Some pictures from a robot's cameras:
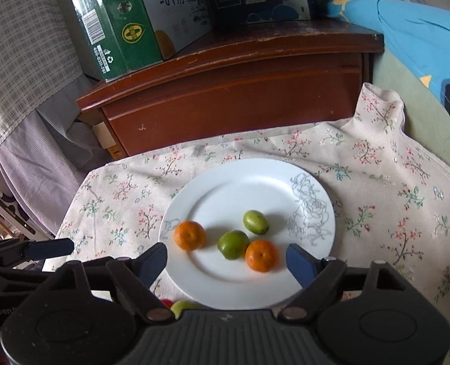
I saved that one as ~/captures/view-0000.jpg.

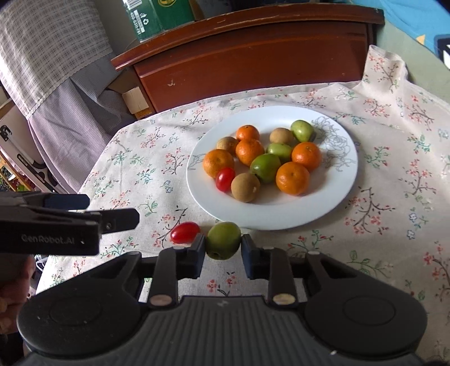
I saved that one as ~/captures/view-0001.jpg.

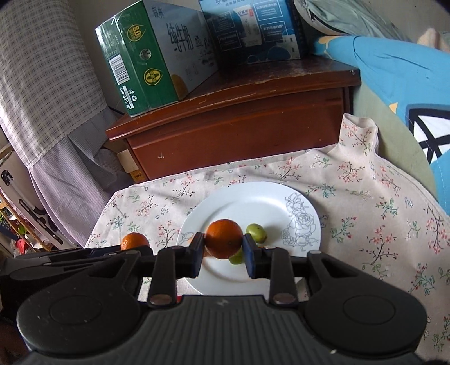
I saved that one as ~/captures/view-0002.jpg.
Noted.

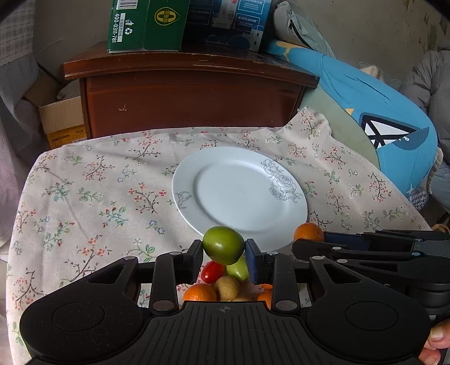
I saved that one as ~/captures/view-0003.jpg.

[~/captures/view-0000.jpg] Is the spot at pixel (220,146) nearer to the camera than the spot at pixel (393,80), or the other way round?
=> the spot at pixel (393,80)
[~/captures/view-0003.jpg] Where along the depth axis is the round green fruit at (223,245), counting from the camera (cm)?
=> 13.9 centimetres
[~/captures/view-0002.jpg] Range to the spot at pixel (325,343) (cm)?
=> 3.7 centimetres
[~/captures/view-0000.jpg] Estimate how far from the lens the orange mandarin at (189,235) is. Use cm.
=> 23.9 centimetres
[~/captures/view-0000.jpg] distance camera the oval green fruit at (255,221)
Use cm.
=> 23.7 centimetres
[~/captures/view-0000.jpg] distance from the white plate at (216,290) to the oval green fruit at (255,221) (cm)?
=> 8.2 centimetres
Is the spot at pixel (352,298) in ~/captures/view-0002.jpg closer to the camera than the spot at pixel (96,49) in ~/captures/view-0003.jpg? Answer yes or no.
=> yes
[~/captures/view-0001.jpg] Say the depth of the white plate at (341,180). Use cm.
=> 18.5 centimetres
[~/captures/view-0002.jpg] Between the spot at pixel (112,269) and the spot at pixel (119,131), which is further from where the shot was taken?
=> the spot at pixel (119,131)
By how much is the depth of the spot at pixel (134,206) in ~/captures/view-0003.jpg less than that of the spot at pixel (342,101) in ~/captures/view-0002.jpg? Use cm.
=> 4.6 centimetres
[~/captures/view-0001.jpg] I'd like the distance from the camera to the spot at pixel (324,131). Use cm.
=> 23.6 centimetres
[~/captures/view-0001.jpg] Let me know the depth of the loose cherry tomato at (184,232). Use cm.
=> 19.7 centimetres
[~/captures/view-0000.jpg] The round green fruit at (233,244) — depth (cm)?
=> 22.1 centimetres
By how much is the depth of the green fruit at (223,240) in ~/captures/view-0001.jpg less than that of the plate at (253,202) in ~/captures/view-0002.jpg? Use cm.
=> 20.1 centimetres
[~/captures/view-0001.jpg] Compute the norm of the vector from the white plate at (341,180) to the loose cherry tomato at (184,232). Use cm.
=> 16.4 centimetres
